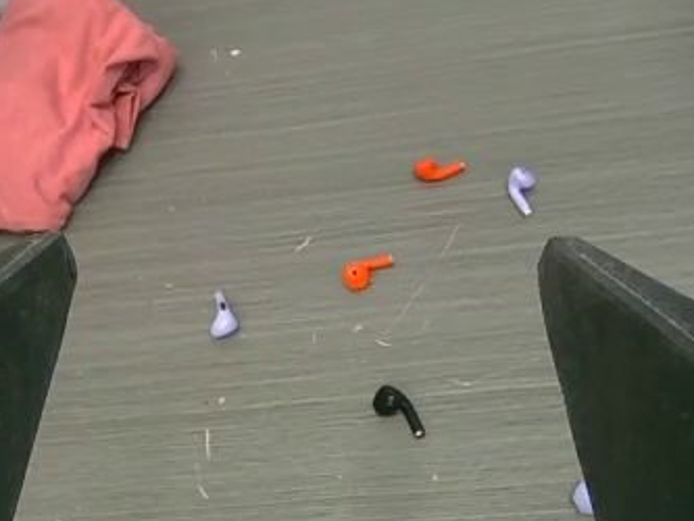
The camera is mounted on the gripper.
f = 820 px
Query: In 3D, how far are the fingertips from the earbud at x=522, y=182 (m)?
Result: About 0.385 metres straight-line.
